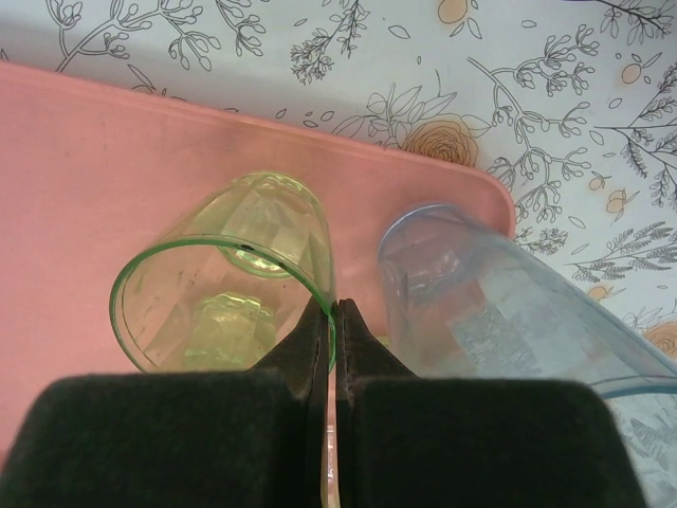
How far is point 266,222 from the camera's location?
0.144m

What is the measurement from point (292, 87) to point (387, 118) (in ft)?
0.152

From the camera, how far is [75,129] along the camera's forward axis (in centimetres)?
18.5

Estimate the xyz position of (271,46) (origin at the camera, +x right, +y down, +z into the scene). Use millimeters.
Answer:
(-30, -89, 178)

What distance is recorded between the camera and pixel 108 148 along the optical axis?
190mm

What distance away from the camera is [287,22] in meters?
0.174

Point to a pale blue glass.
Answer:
(497, 307)

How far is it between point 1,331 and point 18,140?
0.117 m

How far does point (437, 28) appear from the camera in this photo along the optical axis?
0.180 meters

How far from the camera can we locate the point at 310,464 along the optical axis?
0.199 feet

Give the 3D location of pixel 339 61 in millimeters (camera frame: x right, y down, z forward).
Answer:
(-1, -84, 183)

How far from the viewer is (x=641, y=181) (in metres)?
0.224

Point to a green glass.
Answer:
[212,307]

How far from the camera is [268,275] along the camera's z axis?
20.2 centimetres

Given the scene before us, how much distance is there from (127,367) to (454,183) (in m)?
0.220

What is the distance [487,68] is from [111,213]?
193 millimetres

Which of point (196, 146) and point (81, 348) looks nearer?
point (196, 146)

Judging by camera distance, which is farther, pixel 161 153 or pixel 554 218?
pixel 554 218
